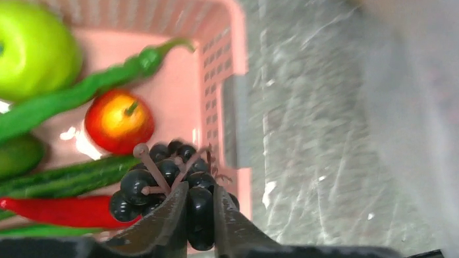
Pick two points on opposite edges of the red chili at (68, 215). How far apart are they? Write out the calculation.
Actual size: about 2.2 cm
Endpoints: (68, 198), (68, 226)
Size in the image = 226 - 198 = 28 px
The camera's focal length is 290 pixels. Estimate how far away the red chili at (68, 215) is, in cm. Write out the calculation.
Depth = focal length * actual size / size in the image = 290 * 2.2 / 28 = 22.8 cm
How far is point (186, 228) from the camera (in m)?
0.119
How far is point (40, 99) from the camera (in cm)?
20.2
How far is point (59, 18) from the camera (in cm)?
24.1
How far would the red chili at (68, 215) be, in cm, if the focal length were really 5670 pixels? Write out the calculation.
Depth = focal length * actual size / size in the image = 5670 * 2.2 / 28 = 445.5 cm
